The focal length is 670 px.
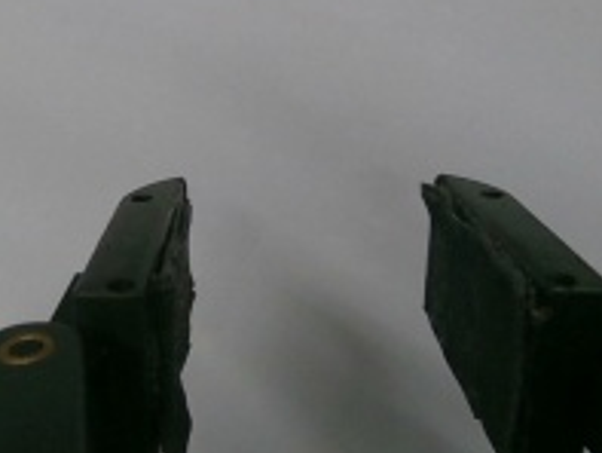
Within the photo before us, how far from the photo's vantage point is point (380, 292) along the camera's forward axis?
13.3 cm

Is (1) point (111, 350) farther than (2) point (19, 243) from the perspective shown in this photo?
No

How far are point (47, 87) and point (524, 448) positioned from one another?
0.12 metres

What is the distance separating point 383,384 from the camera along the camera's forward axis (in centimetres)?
12.7

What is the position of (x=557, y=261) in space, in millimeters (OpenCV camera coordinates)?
(28, 4, 76)

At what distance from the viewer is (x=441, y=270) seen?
9.8cm

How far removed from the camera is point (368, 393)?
0.13 meters

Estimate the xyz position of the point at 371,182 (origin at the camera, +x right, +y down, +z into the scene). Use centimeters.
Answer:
(1.5, -0.9, 14.1)

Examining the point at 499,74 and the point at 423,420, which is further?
the point at 499,74

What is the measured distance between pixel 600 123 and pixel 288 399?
0.09 metres

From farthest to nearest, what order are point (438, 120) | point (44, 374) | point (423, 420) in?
point (438, 120) > point (423, 420) > point (44, 374)

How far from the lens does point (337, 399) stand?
0.12 m

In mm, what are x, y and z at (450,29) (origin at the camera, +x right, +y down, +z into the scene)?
(35, -47, 157)

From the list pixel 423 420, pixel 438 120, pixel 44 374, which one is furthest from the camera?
pixel 438 120

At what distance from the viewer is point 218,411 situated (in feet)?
0.41

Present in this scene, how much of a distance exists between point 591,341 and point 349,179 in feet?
0.25

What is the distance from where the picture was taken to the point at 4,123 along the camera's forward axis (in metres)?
0.14

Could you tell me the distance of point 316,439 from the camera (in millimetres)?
123

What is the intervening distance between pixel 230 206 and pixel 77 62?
52mm

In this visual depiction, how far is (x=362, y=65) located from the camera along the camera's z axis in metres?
0.15

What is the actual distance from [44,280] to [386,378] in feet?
0.23
